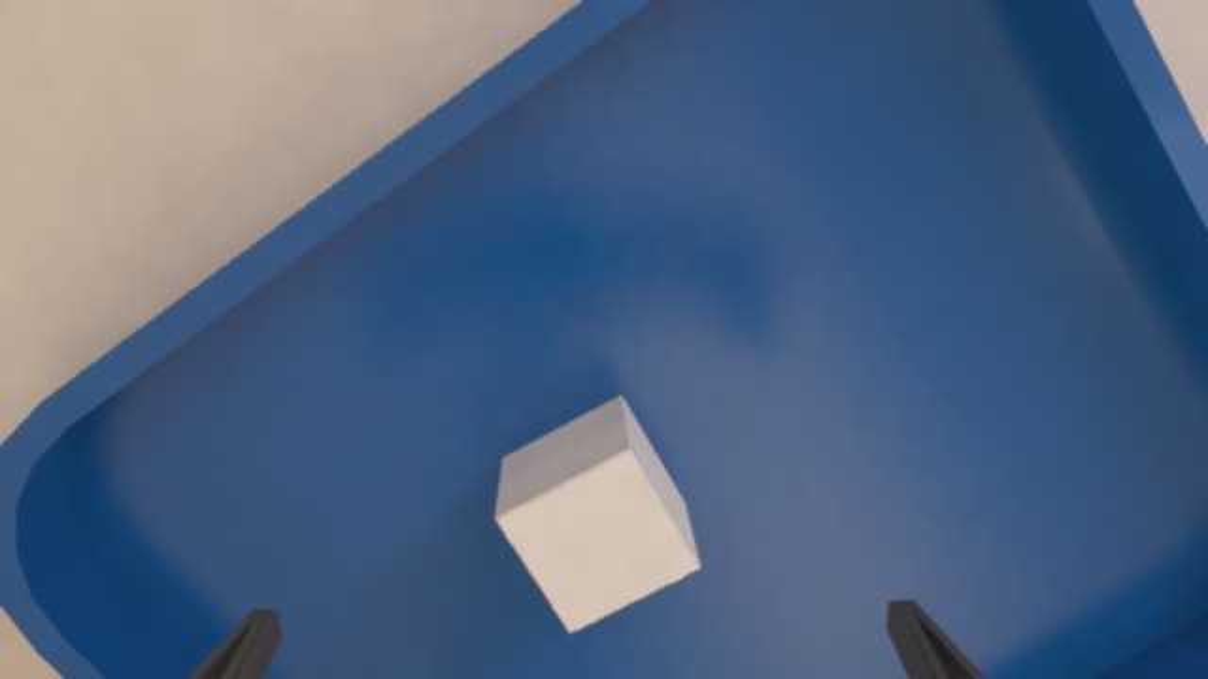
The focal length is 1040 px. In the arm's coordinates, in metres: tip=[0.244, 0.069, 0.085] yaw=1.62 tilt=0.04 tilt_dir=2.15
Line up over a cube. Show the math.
Cube: pixel (595, 515)
Going straight down, the gripper lands at: (580, 513)
Offset right in the image ≈ 0.003 m
Offset up in the image ≈ 0.000 m
Image right, in the arm's axes = (cos(yaw), sin(yaw)) = (cos(1.62), sin(1.62)) = (-0.049, 0.999)
Image up, in the arm's axes = (-sin(yaw), cos(yaw)) = (-0.999, -0.049)
Move = offset right × image right + offset up × image up = 0.003 × (-0.049, 0.999) + 0.000 × (-0.999, -0.049) = (0.000, 0.003) m
New position = tip + move = (0.244, 0.069) + (0.000, 0.003) = (0.244, 0.072) m
Distance to move = √(0.000² + 0.003²) = 0.003 m
Lined up before moving (within 0.02 m)? 0.003 < 0.02, so yes
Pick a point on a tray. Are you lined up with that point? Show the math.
Tray: pixel (774, 317)
Going straight down, the gripper lands at: (580, 513)
Offset right in the image ≈ 0.044 m
Offset up in the image ≈ 0.031 m
Image right, in the arm's axes = (cos(yaw), sin(yaw)) = (cos(1.62), sin(1.62)) = (-0.049, 0.999)
Image up, in the arm's axes = (-sin(yaw), cos(yaw)) = (-0.999, -0.049)
Move = offset right × image right + offset up × image up = 0.044 × (-0.049, 0.999) + 0.031 × (-0.999, -0.049) = (-0.033, 0.042) m
New position = tip + move = (0.244, 0.069) + (-0.033, 0.042) = (0.211, 0.111) m
Distance to move = √((-0.033)² + 0.042²) = 0.053 m
Lined up (within 0.02 m)? 0.053 ≥ 0.02, so no
